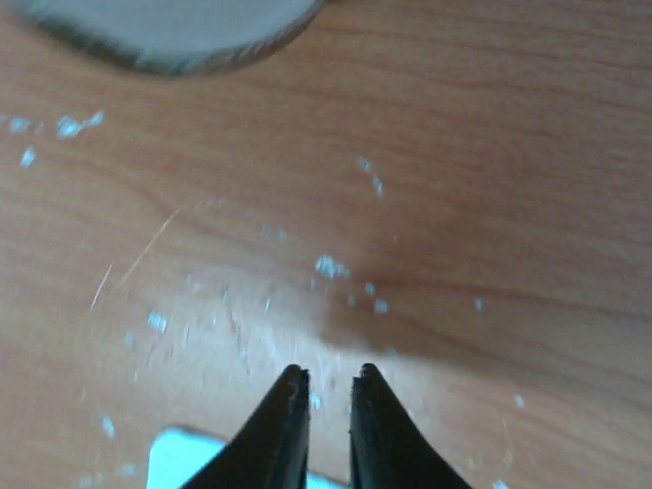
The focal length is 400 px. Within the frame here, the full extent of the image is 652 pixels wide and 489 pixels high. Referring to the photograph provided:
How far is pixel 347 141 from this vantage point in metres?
0.10

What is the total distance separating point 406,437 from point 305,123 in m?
0.07

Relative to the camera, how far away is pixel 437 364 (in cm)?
10.5

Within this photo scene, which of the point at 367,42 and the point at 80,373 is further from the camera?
the point at 80,373

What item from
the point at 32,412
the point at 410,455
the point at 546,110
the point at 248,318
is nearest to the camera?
the point at 410,455

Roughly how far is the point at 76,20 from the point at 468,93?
0.10 metres

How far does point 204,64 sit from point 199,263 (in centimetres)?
5.2

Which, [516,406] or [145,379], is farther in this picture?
[145,379]

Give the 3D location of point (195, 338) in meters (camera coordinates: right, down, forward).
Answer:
(-0.038, 0.028, 0.118)

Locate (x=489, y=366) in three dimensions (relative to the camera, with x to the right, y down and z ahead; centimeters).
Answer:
(4.2, 3.2, 10.3)

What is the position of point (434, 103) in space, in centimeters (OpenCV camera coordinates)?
(2.5, -3.2, 9.0)

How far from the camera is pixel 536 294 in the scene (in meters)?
0.10

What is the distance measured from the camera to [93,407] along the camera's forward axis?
0.13m

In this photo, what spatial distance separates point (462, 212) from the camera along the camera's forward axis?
95 mm

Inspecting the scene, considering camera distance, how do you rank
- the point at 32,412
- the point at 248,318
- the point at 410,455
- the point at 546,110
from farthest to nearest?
the point at 32,412, the point at 248,318, the point at 546,110, the point at 410,455

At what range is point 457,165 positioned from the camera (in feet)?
0.30

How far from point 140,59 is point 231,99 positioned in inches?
1.04

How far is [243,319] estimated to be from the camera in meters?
0.11

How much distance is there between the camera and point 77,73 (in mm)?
105

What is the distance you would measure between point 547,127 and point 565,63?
13 millimetres

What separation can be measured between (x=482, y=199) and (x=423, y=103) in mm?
26

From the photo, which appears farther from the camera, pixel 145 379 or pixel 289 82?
pixel 145 379

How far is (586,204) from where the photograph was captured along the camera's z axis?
0.293ft
